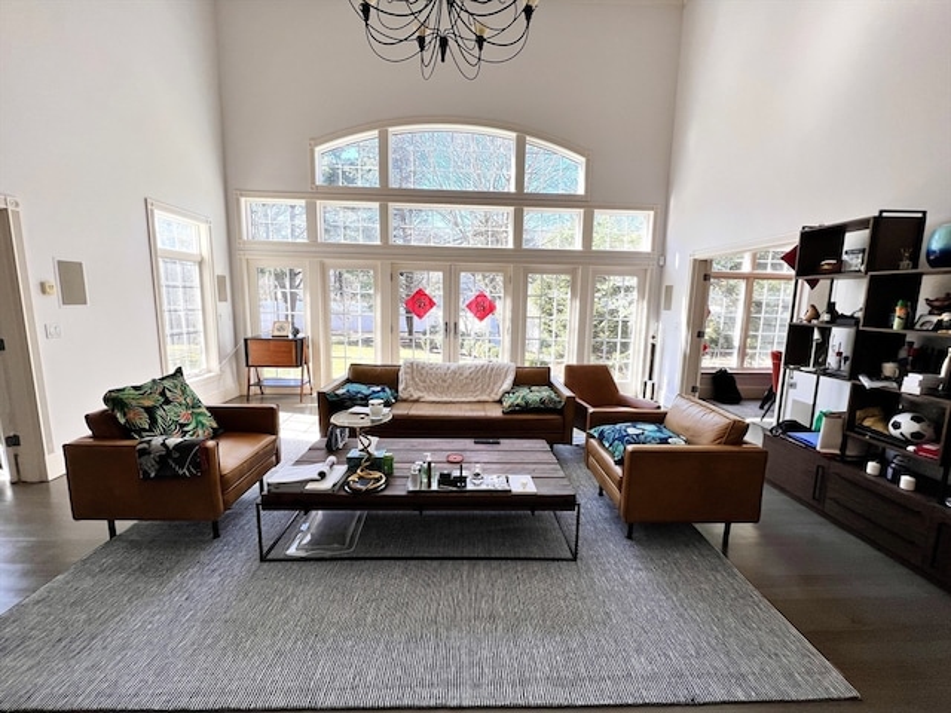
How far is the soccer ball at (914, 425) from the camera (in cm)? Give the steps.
Edges: (887, 427), (933, 427)
Real size ≈ 26.4 cm
Size in pixels = 933 − 887 = 46 px
Focal length ≈ 430 px
Distance from the camera = focal length × real size / size in pixels = 430 × 26.4 / 46 = 246.8 cm
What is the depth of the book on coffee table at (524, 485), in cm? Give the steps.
Edges: (508, 484), (535, 484)
Real size ≈ 14.8 cm
Size in pixels = 535 − 508 = 27 px
Distance from the camera = focal length × real size / size in pixels = 430 × 14.8 / 27 = 235.7 cm
